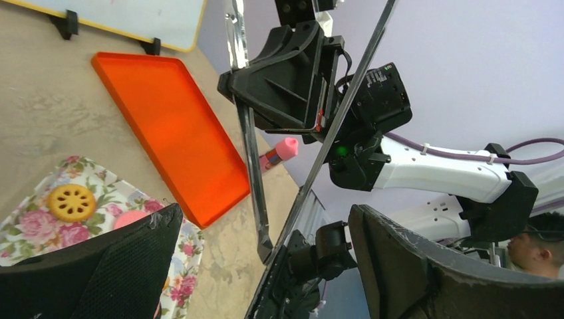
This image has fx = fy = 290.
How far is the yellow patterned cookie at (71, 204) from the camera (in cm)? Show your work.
Physical span ~ 4.3 cm
Edges: (71, 184), (71, 222)
Span in pixels = 222 - 184 = 38 px
Distance from the camera = focal length * physical span / span in pixels = 290 * 4.3 / 38 = 32.8 cm
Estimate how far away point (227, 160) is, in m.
0.597
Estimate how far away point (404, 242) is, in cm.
9.6
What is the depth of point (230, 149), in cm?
61.7
